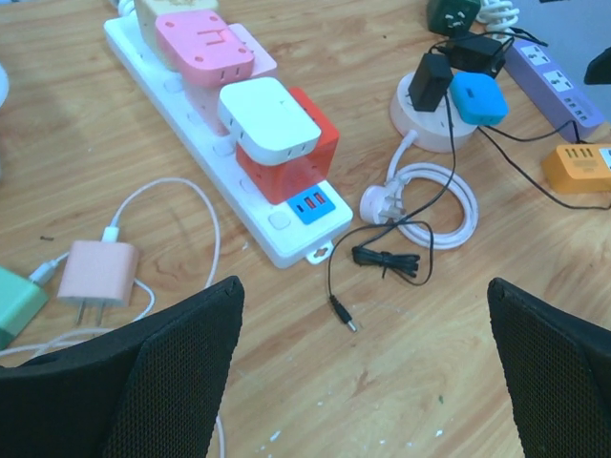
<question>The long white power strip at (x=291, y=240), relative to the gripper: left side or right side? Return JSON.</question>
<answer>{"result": "left"}</answer>
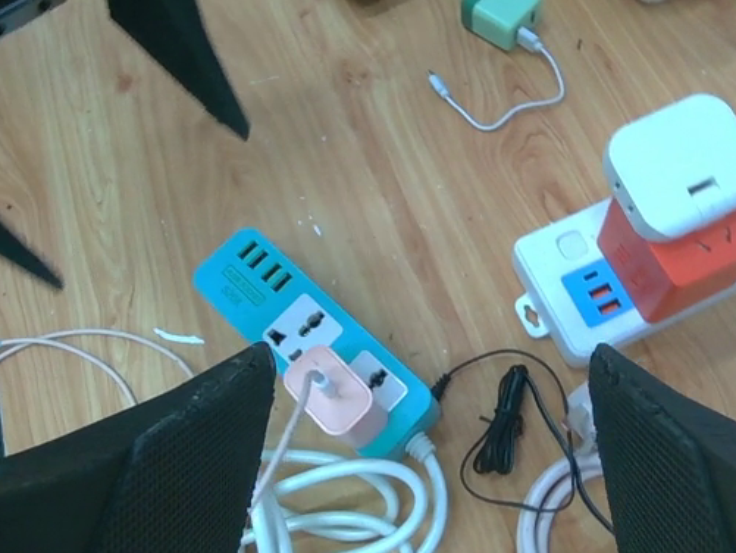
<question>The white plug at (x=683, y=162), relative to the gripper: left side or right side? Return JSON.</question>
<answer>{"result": "right"}</answer>
